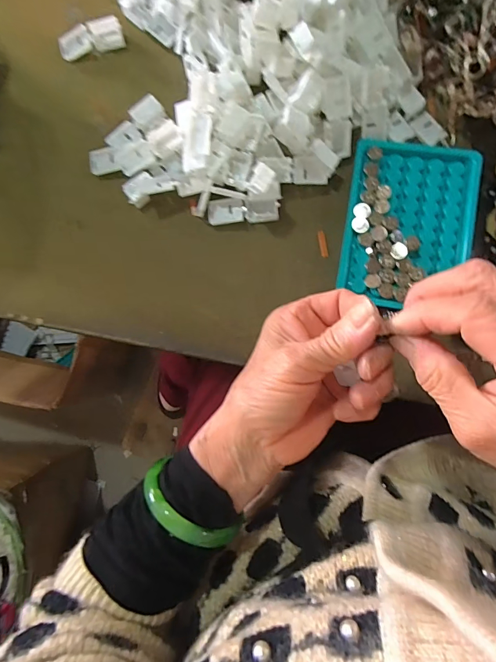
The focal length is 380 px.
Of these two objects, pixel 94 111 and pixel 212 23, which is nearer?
pixel 212 23

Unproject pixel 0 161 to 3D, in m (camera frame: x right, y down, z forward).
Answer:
(-0.215, -0.147, 0.326)

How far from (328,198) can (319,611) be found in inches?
10.87

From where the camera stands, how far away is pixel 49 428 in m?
1.033

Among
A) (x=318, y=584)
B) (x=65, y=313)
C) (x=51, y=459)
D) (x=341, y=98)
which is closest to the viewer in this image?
(x=318, y=584)

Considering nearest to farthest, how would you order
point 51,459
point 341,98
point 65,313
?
point 341,98 → point 65,313 → point 51,459

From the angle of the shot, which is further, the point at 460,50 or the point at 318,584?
the point at 460,50

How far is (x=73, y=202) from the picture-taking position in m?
0.321

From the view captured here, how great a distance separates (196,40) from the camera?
1.010 ft

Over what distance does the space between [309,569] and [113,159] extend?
0.335 m

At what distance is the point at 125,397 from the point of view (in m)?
1.030

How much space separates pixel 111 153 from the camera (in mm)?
315

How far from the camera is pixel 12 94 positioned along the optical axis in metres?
0.333

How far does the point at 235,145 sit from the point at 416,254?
16.5cm

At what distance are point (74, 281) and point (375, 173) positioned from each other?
259mm

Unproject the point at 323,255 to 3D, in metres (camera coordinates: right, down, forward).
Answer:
(0.062, -0.061, 0.305)

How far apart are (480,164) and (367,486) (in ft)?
0.869

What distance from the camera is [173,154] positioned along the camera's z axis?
31.0cm

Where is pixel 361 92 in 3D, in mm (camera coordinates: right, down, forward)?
(88, -185, 291)

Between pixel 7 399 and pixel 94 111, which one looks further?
pixel 7 399

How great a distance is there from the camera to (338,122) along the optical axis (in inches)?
11.45

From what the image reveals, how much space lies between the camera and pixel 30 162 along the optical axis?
0.323 metres

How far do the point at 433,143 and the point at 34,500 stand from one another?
0.881 m
